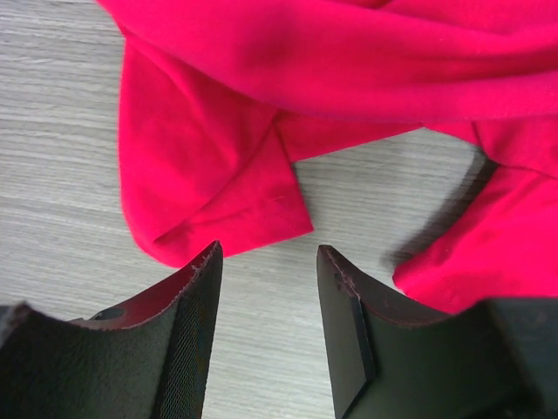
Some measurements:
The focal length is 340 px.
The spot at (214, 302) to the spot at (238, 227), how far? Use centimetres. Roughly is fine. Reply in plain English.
Straight-line distance, the spot at (214, 302) to the spot at (238, 227): 5 centimetres.

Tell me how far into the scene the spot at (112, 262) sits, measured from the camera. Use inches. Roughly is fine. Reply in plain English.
The estimated depth of the spot at (112, 262) from the camera is 8 inches.

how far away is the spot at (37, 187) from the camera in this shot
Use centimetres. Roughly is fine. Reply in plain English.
The distance between the lens and the spot at (37, 187) is 19 centimetres.

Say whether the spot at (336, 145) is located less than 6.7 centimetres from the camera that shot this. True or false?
False

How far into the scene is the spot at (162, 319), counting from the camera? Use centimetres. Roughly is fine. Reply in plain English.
The spot at (162, 319) appears at a camera distance of 7 centimetres.

